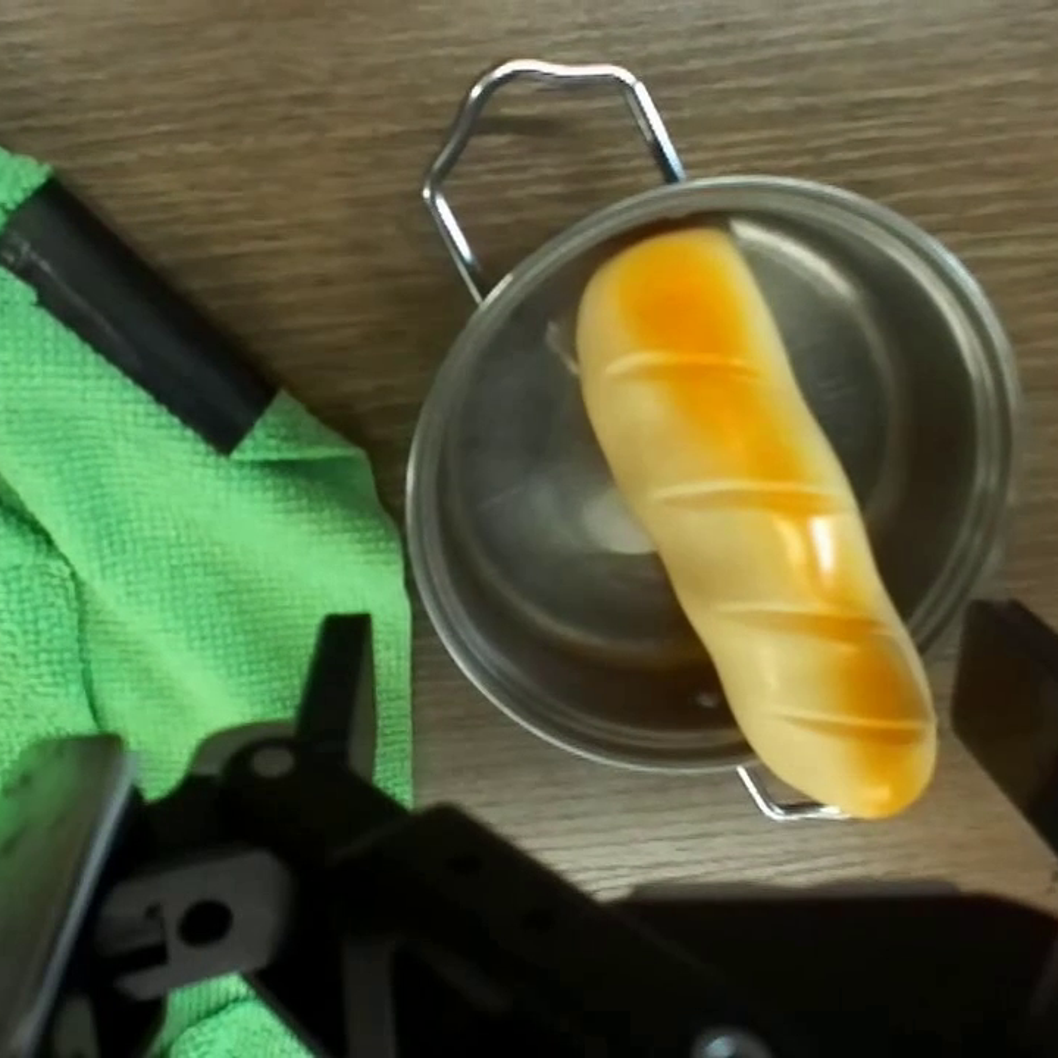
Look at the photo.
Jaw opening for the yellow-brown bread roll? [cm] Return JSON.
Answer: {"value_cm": 3.1}
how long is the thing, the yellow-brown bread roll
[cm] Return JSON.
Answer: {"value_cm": 9.8}
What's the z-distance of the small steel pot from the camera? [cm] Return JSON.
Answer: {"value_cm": 20.0}
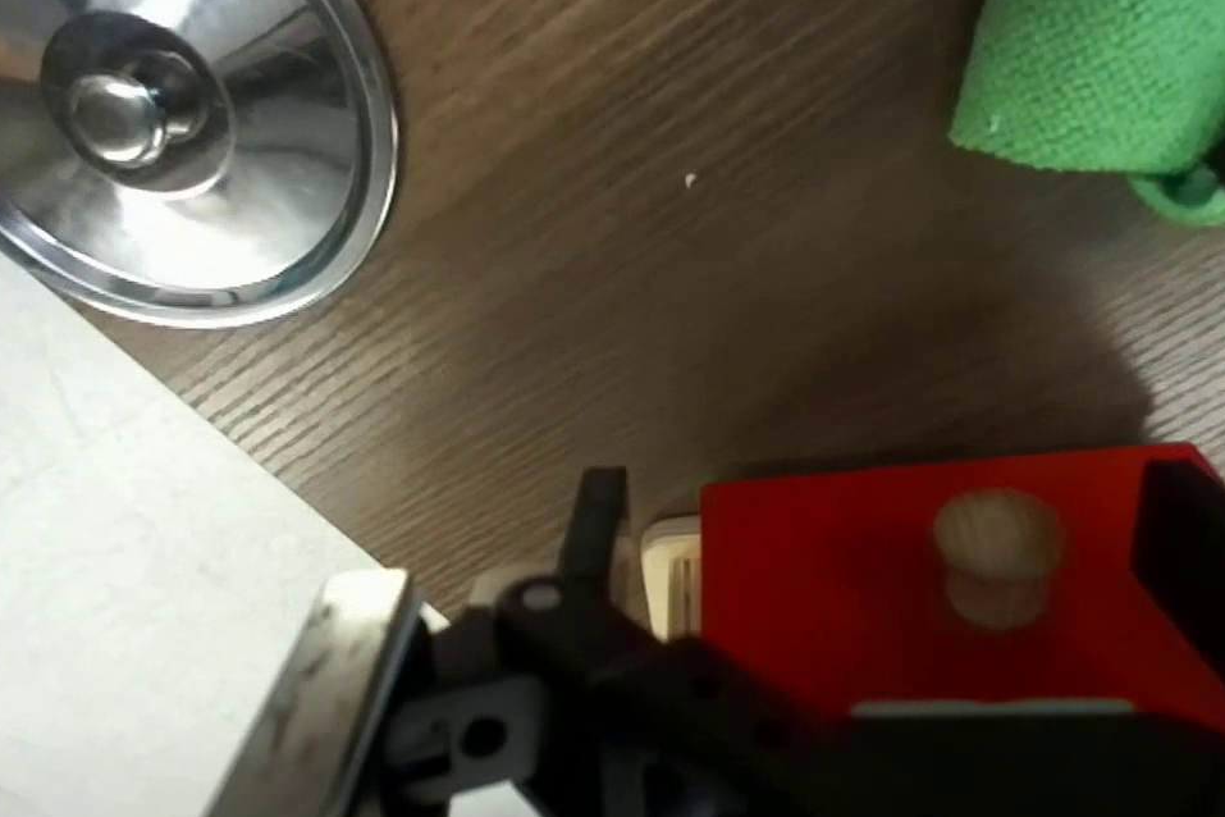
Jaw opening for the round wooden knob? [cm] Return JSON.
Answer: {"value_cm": 2.2}
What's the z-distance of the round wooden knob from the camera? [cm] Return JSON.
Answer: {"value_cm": 16.2}
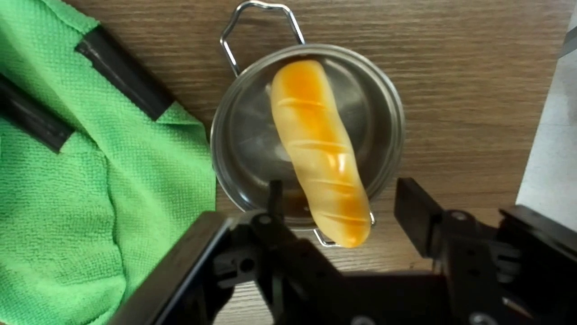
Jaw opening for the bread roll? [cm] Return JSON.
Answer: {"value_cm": 3.2}
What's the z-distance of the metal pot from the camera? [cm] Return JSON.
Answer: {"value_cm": 19.1}
